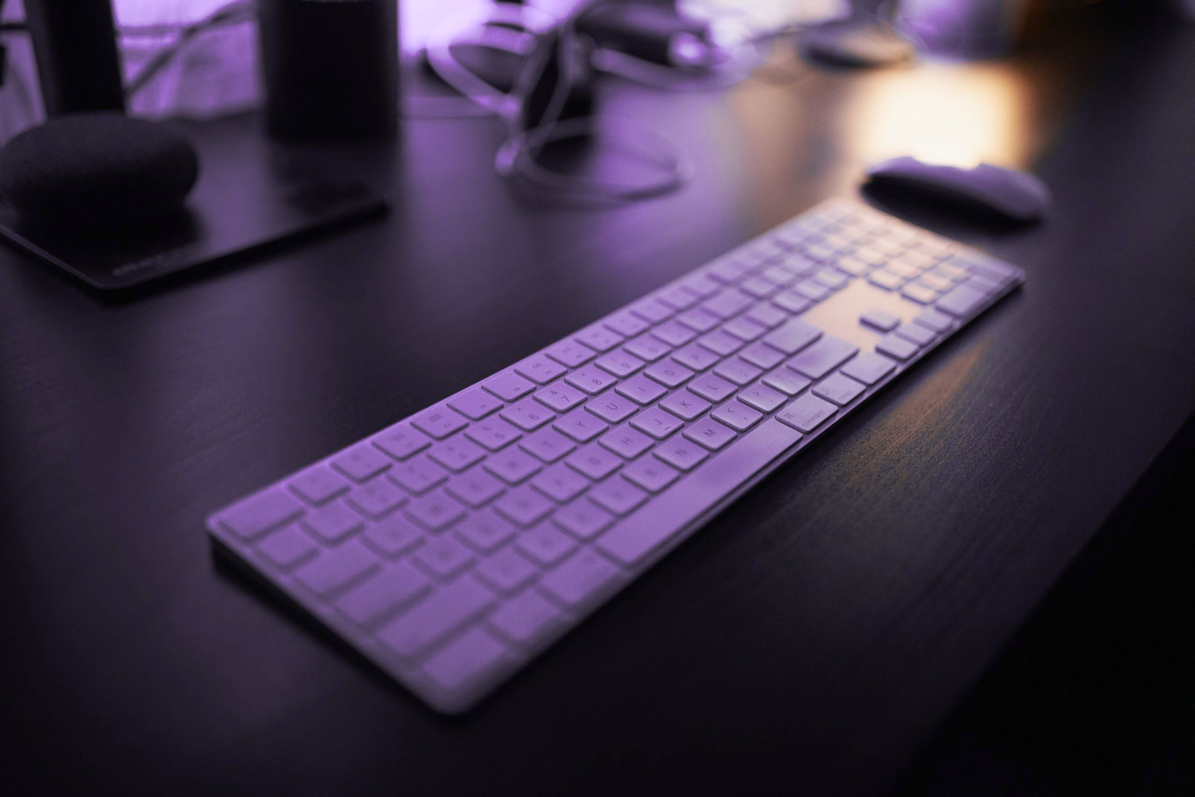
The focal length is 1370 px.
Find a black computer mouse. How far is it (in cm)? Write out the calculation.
Position in the image: (969, 186)
Edge pixels: (871, 167), (1048, 201)
Size in pixels = √((1048 − 871)² + (201 − 167)²) = 180 px
Actual size ≈ 9.9 cm
Depth = focal length × actual size ÷ size in pixels = 1370 × 9.9 ÷ 180 = 75.3 cm
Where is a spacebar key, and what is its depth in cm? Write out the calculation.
Position in the image: (697, 492)
Edge pixels: (606, 552), (795, 430)
Size in pixels = √((795 − 606)² + (552 − 430)²) = 225 px
Actual size ≈ 8.4 cm
Depth = focal length × actual size ÷ size in pixels = 1370 × 8.4 ÷ 225 = 51.1 cm
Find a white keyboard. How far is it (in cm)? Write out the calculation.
Position in the image: (602, 451)
Edge pixels: (310, 612), (979, 253)
Size in pixels = √((979 − 310)² + (612 − 253)²) = 759 px
Actual size ≈ 29.1 cm
Depth = focal length × actual size ÷ size in pixels = 1370 × 29.1 ÷ 759 = 52.5 cm
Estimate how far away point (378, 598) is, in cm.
46.9
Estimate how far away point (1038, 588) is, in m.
0.501
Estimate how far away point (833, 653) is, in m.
0.477
